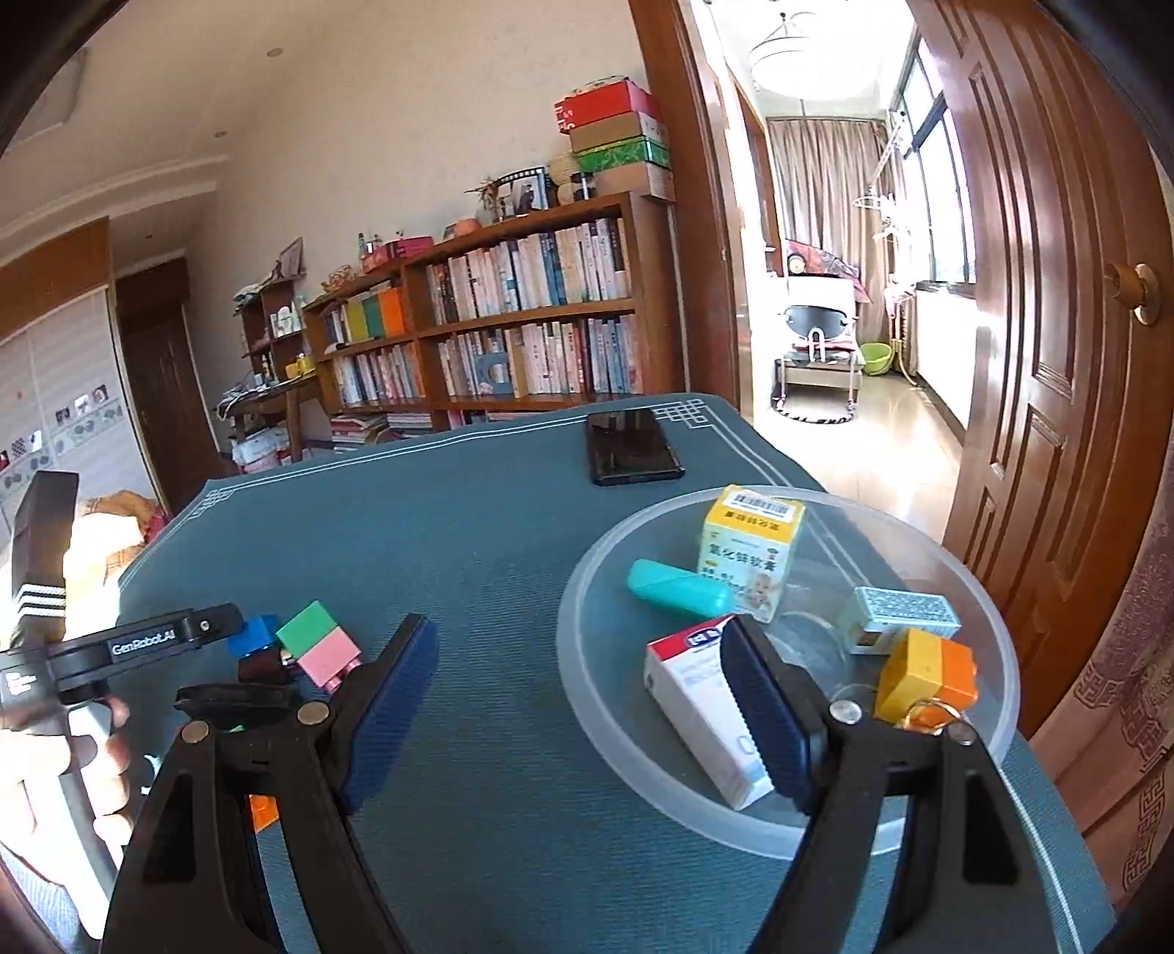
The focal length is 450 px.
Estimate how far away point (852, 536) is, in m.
0.241
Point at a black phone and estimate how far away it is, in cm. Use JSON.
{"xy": [635, 445], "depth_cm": 41.5}
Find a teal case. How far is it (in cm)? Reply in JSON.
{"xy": [679, 588], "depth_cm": 19.5}
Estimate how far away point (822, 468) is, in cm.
197.2
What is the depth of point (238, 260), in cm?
220.7
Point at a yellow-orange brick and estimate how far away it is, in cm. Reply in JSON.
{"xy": [925, 672], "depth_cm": 13.1}
